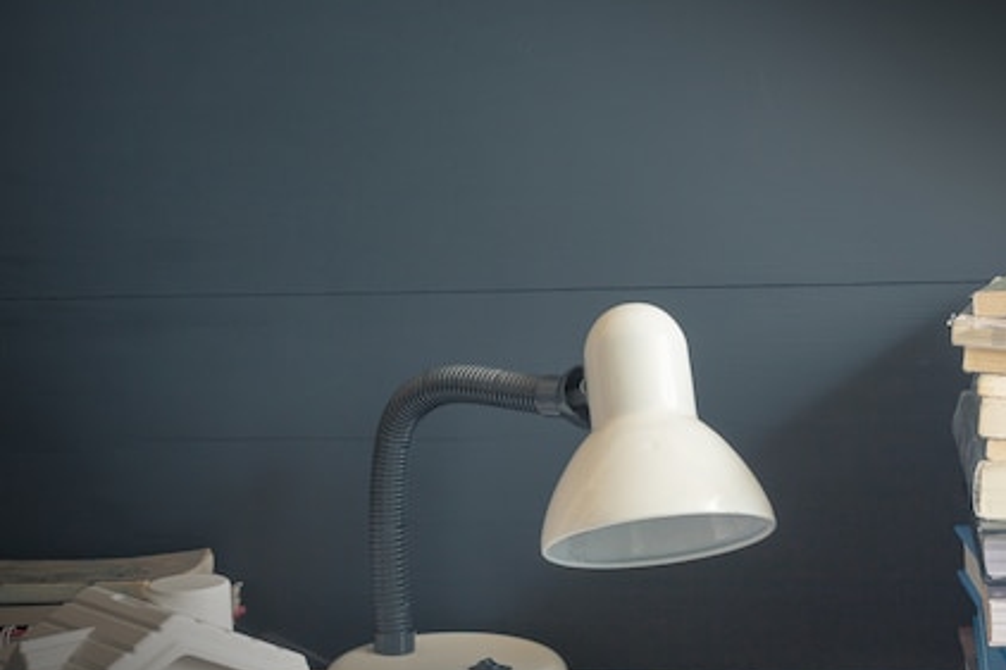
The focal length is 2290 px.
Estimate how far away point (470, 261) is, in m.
1.529
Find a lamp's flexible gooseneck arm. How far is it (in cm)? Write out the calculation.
Location: (399, 468)
Edge pixels: (375, 649), (501, 370)
Apparent size = √((501 - 375)² + (649 - 370)²) = 306 px
Real size ≈ 19.2 cm
Distance from the camera = focal length · real size / apparent size = 2290 · 19.2 / 306 = 143.7 cm
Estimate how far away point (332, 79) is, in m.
1.513
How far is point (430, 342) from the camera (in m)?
1.540
